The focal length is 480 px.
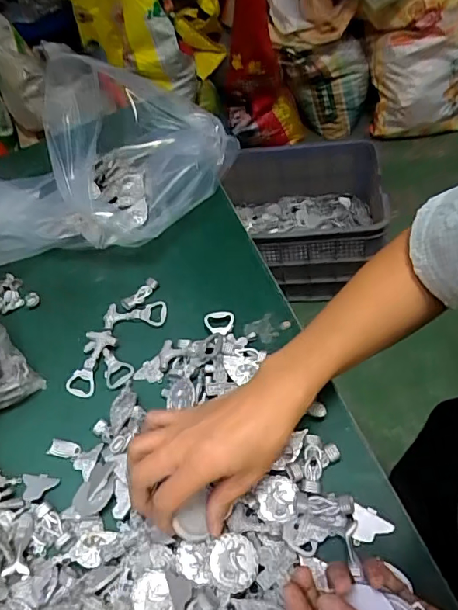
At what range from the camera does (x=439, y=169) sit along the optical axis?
162.2 cm

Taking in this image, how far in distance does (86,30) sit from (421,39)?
1043 mm

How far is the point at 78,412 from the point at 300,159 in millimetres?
1109

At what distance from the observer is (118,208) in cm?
58.6

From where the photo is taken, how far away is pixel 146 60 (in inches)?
56.81

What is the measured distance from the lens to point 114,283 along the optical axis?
1.793 ft

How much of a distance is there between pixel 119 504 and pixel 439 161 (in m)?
1.624

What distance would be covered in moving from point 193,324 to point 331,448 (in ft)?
0.594

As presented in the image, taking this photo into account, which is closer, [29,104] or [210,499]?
[210,499]

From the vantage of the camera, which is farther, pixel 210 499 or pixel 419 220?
pixel 419 220

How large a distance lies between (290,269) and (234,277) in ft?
2.542

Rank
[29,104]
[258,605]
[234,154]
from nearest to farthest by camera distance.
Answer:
[258,605] < [234,154] < [29,104]

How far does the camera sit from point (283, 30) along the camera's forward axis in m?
1.670

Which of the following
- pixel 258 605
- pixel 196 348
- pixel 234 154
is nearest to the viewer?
pixel 258 605

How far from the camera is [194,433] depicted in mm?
329

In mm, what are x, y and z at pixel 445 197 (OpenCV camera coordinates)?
(168, -84, 372)

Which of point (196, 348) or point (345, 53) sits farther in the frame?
point (345, 53)

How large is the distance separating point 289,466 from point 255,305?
0.560 ft

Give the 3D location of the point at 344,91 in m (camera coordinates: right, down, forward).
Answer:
(0.425, -0.786, 1.761)

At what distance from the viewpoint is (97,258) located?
1.874 ft

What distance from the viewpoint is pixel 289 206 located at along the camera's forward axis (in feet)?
4.761

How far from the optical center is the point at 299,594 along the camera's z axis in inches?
10.47

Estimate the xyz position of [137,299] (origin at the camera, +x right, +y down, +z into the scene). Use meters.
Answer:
(-0.099, -0.005, 0.520)
